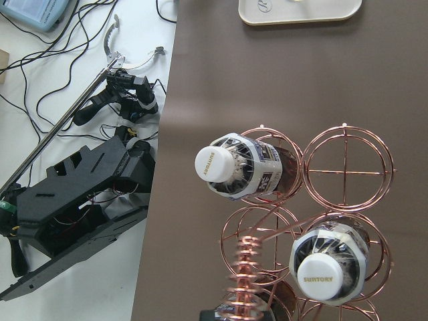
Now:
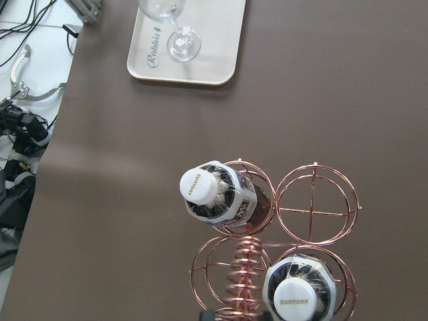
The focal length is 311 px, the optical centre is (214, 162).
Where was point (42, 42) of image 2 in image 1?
[129, 11]
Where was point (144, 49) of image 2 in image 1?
out of view
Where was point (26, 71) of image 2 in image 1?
[118, 41]
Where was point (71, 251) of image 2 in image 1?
[203, 205]
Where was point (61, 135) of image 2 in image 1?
[176, 92]
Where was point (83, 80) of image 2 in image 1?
[192, 35]
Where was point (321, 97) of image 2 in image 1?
out of view
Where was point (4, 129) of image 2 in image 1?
[112, 96]
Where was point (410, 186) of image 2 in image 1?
out of view
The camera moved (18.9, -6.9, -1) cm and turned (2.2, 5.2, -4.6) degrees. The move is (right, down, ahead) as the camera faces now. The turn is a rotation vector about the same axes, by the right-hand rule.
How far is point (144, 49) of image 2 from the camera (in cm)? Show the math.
Match in image 1: out of view, so can't triangulate
Depth ≈ 63.4 cm
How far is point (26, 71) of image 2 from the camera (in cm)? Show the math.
Match in image 1: (118, 41)
Lens distortion: small
Without the rotation = (118, 41) rotated by (-2.2, -5.2, 4.6) degrees = (98, 42)
Disparity in x = 98 - 26 = 72 px
Pixels from centre = 98 - 214 = -116 px
Depth = (focal length × move right - pixels from centre × move ahead) / disparity = (311 × 18.9 - (-116) × (-1)) / 72 = (5877.9 - 116) / 72 = 5761.9 / 72 = 80.0 cm
